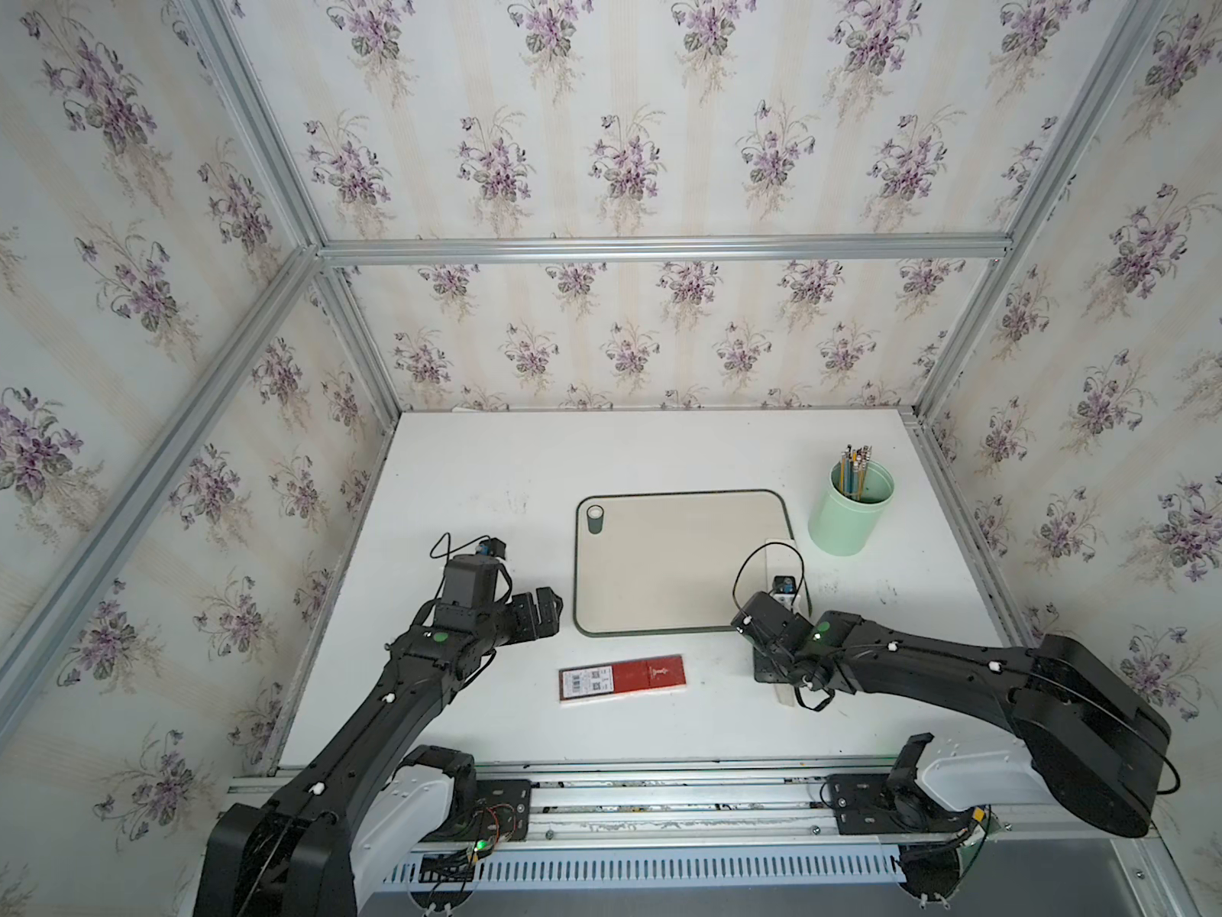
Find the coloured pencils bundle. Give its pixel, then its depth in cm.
(854, 461), 90.7 cm
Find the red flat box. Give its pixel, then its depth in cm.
(636, 678), 84.8 cm
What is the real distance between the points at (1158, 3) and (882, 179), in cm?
35.4
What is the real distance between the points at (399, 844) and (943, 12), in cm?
118.5
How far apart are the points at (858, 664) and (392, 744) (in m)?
0.45
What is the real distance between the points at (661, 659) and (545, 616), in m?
0.21
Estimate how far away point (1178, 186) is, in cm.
72.2
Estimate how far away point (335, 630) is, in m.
0.92
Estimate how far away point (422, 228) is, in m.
0.96
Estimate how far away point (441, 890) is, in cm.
69.2
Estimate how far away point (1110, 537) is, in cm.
83.0
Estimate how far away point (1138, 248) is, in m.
0.77
